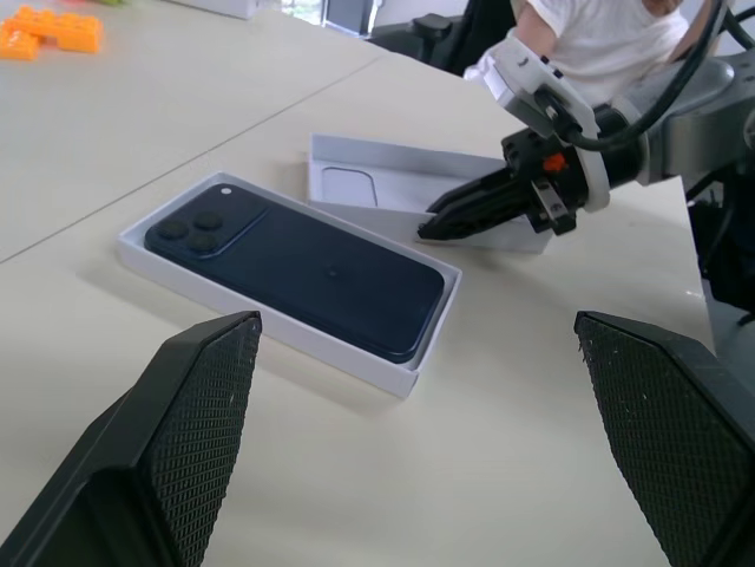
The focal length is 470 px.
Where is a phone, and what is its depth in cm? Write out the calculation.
Location: (334, 280)
Endpoints: (176, 210), (429, 323)
Size in the image = √((429 - 176)² + (323 - 210)²) = 277 px
Physical size ≈ 15.4 cm
Depth = focal length · physical size / size in the image = 470 · 15.4 / 277 = 26.1 cm
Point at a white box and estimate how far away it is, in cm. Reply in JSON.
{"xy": [396, 378], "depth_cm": 21.9}
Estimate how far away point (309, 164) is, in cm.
35.0
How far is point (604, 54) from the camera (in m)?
1.020
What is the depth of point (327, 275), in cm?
24.9
